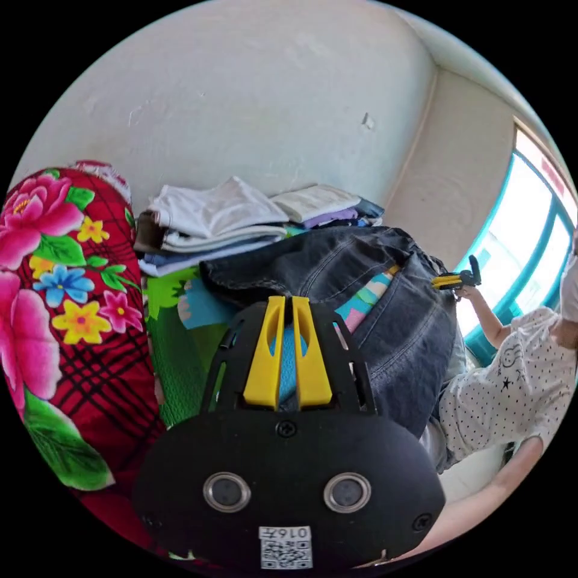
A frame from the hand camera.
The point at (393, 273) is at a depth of 0.62 metres.
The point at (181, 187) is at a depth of 0.56 metres.
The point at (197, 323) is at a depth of 0.29 metres.
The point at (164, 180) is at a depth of 0.49 metres.
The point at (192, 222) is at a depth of 0.34 metres.
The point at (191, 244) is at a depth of 0.34 metres.
